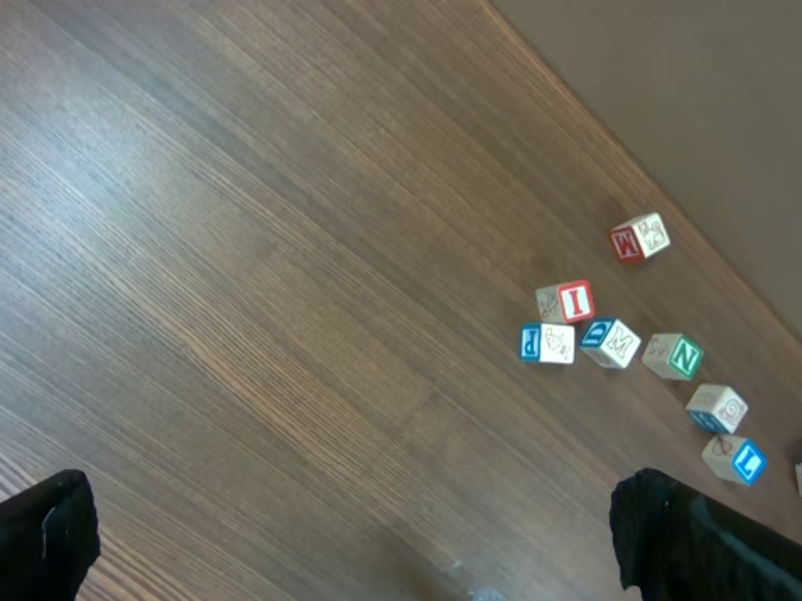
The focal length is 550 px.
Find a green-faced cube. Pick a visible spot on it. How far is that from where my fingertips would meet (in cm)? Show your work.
Where the fingertips would meet: at (360, 499), depth: about 9.5 cm
Green-faced cube: at (672, 357), depth: about 46.0 cm
Ahead = object depth - fingertip depth = 46.0 - 9.5 = 36.5 cm
Right of the fingertips: about 26.0 cm
Down from the fingertips: about 1.0 cm
Distance = sqrt(ahead^2 + right^2 + down^2) = sqrt(36.5^2 + 26.0^2 + 1.0^2) = 44.8 cm
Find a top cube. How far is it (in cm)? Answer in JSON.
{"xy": [639, 237], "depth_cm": 45.9}
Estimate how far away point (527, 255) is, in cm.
46.5
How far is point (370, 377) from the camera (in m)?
0.420
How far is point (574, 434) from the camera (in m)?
0.464
